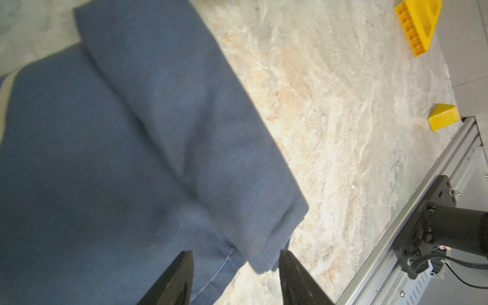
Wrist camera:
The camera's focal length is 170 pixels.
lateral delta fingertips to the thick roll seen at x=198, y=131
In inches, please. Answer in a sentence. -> The lateral move that lines the hand up with the thick roll seen at x=198, y=131 is 1.2 inches left.
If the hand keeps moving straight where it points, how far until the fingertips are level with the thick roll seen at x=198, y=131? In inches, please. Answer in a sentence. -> In the pointing direction, the distance still to close between the jaws and the thick roll seen at x=198, y=131 is 2.4 inches.
